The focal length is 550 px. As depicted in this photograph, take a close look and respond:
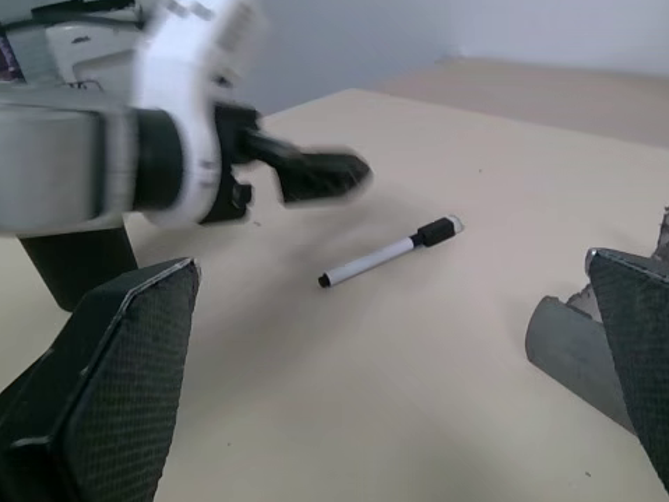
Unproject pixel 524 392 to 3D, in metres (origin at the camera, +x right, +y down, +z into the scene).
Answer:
(0.086, 0.064, 0.248)

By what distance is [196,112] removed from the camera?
0.242m

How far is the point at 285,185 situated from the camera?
0.281m

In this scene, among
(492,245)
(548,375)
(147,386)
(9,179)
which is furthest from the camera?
(492,245)

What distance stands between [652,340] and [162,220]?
221 millimetres

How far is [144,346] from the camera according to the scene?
2.95 inches

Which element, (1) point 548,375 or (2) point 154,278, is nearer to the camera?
(2) point 154,278

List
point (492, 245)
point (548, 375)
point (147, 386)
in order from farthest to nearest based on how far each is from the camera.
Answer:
point (492, 245), point (548, 375), point (147, 386)

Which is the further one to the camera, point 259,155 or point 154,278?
point 259,155

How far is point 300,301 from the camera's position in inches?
13.47

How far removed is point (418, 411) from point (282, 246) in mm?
189

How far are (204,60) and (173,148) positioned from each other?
4.2cm

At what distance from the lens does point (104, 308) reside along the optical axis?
0.236 feet

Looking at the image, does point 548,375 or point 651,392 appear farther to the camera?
point 548,375

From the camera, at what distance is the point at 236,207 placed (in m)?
0.279

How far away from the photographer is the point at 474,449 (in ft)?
0.739

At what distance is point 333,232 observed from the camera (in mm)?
410

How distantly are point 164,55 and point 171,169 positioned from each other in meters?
0.056

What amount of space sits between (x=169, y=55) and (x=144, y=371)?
0.688 ft

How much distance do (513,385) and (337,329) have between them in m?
0.102

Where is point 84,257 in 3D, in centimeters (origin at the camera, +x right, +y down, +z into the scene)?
(-16.3, 0.5, 35.8)

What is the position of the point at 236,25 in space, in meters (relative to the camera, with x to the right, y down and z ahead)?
(-0.045, -0.103, 0.249)

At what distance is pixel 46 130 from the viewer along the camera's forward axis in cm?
20.0
